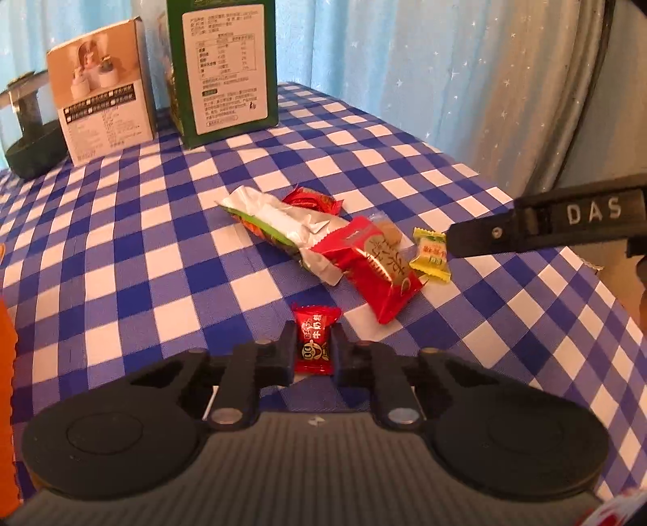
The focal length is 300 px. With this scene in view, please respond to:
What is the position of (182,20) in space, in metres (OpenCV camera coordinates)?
(-0.137, -0.243, 0.218)

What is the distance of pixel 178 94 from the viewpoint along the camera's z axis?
275mm

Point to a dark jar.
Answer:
(28, 132)

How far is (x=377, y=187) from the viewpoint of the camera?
0.924 feet

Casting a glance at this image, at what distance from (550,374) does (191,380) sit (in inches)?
8.29

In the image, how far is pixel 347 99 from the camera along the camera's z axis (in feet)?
2.235

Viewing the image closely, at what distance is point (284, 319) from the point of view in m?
0.178

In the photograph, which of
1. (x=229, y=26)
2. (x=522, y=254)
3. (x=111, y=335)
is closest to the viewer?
(x=111, y=335)

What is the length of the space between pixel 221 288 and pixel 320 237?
73 millimetres

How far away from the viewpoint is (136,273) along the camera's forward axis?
194 mm

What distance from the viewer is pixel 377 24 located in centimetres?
53.3

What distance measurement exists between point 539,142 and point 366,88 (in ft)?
2.134

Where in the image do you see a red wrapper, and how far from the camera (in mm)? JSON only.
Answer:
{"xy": [313, 200], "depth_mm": 234}

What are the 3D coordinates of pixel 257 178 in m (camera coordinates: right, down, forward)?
(-0.055, -0.074, 0.277)

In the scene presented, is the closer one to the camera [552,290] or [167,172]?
[552,290]

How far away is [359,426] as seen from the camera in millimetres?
57

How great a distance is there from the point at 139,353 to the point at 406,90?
2.566 ft

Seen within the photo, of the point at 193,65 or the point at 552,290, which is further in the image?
the point at 193,65

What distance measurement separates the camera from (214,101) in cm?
30.4
